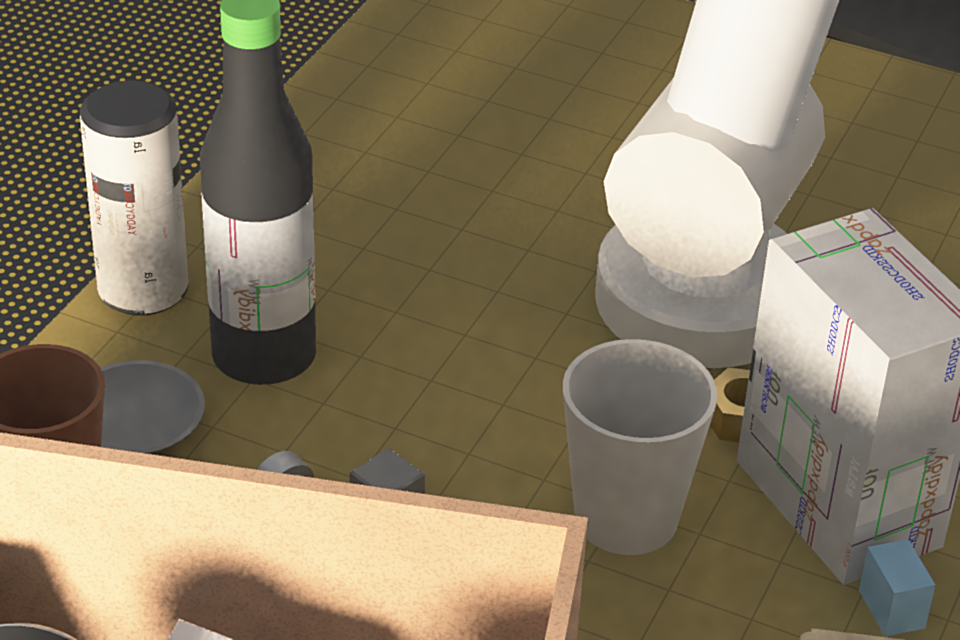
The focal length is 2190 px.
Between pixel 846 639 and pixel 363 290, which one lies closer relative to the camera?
pixel 846 639

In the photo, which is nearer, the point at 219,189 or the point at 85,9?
the point at 219,189

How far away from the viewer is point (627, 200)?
3.988 ft

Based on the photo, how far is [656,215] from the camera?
47.74 inches

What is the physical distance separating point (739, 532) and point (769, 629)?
69 mm

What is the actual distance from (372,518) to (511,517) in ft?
0.198

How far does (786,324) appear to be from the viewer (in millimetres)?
1110

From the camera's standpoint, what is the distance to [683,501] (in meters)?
1.136

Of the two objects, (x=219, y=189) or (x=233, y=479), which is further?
(x=219, y=189)

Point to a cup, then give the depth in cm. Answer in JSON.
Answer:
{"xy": [631, 470], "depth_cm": 109.3}

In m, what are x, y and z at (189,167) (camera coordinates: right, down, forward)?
(-0.337, -0.177, 2.545)

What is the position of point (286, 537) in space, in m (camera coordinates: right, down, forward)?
(-0.084, 0.094, 0.952)

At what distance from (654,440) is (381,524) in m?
0.192

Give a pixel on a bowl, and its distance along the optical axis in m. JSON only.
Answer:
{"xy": [148, 406], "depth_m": 1.214}

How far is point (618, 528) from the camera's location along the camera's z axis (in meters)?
1.129

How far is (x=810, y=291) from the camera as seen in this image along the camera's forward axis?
1.080 m

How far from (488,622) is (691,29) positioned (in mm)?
372

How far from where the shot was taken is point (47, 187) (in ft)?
8.224

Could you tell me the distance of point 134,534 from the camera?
96.8 centimetres
